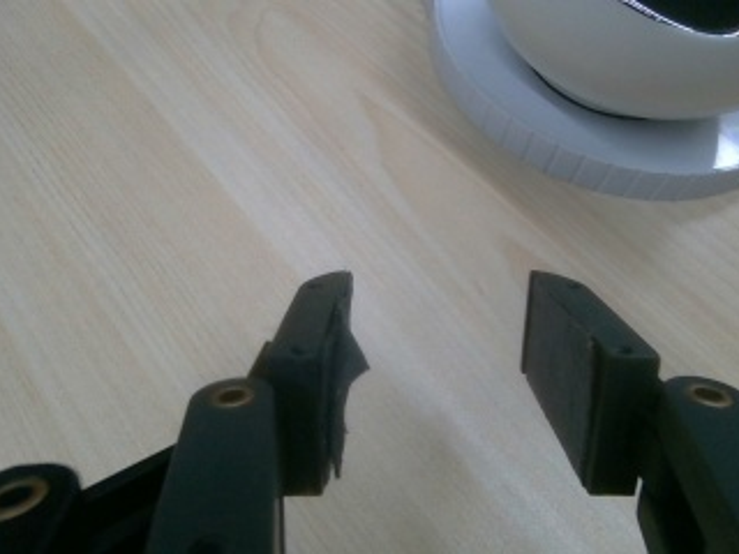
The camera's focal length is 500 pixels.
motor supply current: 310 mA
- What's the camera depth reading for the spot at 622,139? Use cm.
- 18.2 centimeters
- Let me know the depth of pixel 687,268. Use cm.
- 17.4 centimeters
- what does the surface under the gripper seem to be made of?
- light wood or wood-look laminate
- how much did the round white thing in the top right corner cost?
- i can't tell its price from a photo.
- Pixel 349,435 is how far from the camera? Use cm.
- 14.5 centimeters
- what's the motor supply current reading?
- the motor supply current is 310 mA.
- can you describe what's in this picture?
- two dark gripper fingers reach in from the bottom of the view, held apart with nothing between them. below them is a pale wood-grain surface, and a rounded white object on a light grey round base is partly visible in the top right corner.
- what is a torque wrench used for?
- it's used to tighten a bolt or nut to a specific torque.
